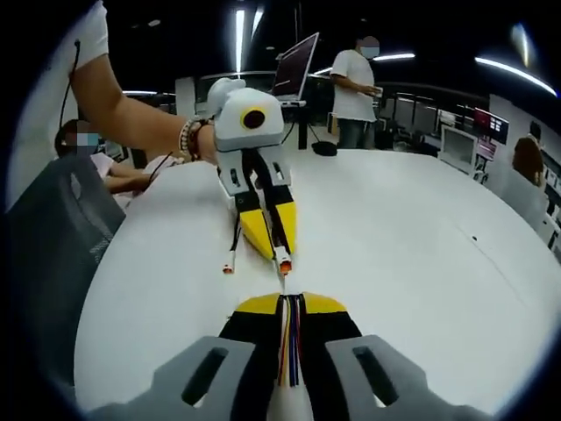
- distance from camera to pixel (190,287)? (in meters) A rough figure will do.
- The camera is 0.15m from pixel (190,287).
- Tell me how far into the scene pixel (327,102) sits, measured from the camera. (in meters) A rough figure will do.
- It's roughly 5.01m from the lens.
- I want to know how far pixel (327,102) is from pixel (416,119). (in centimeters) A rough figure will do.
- roughly 281cm
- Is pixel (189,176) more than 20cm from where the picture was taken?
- yes
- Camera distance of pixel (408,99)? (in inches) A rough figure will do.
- Roughly 139in.
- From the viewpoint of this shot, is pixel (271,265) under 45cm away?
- yes
